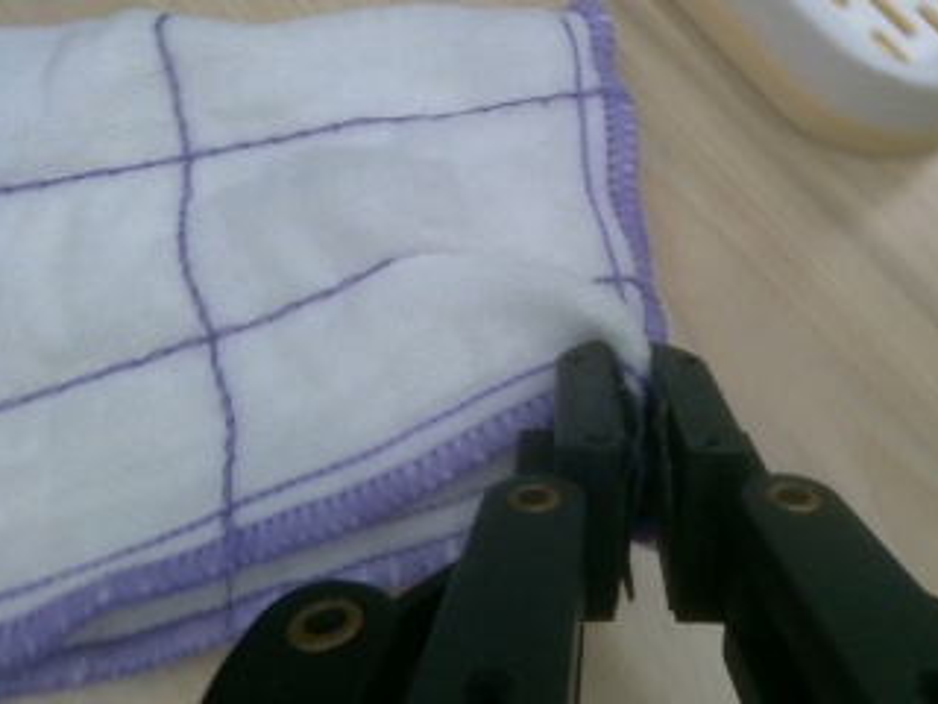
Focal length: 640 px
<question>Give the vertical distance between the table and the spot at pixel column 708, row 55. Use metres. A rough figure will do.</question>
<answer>~0.00 m</answer>
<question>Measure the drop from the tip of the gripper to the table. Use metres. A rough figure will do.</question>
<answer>~0.02 m</answer>
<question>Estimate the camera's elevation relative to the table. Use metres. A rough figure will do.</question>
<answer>~0.13 m</answer>
